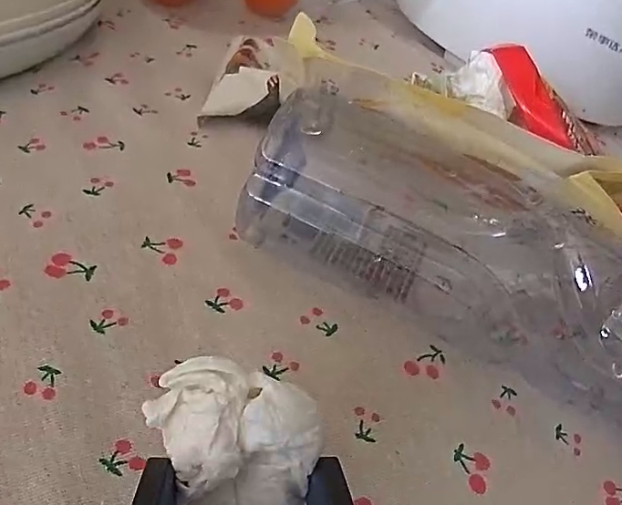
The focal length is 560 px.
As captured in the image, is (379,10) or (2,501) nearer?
(2,501)

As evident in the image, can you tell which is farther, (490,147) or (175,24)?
(175,24)

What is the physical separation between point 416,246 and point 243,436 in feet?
0.290

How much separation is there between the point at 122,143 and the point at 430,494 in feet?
0.615

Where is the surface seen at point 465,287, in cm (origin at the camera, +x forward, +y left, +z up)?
(17.8, -5.1, -1.0)

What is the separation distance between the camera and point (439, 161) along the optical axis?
171mm

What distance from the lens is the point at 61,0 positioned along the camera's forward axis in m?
0.243

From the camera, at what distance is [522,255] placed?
0.553ft

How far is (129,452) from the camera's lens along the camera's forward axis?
0.141 metres

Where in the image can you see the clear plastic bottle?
[499,256]

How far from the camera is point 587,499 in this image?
0.167 meters

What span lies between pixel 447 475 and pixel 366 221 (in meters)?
0.083

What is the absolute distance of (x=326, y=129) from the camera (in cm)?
17.3

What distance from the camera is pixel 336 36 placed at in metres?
0.361

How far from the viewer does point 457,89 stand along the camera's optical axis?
10.23 inches

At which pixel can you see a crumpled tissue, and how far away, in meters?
[233, 447], 0.109 meters

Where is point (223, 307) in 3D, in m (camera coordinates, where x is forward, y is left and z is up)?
(0.185, 0.029, -0.018)

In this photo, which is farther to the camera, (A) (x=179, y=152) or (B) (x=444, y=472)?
(A) (x=179, y=152)

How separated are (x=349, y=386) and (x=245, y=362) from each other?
0.034m
